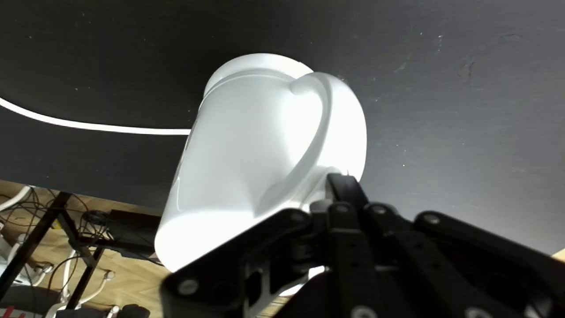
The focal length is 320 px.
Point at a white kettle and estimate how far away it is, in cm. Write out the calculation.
Location: (233, 150)
Edges: (174, 179), (354, 94)
Apparent size = √((354 − 174)² + (179 − 94)²) = 199 px
True size ≈ 13.5 cm
Distance from the camera = focal length × true size / apparent size = 320 × 13.5 / 199 = 21.7 cm
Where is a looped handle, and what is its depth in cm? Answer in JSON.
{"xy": [347, 121], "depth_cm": 19.5}
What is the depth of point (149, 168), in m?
0.440
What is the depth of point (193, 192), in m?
0.203
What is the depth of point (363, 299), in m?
0.074
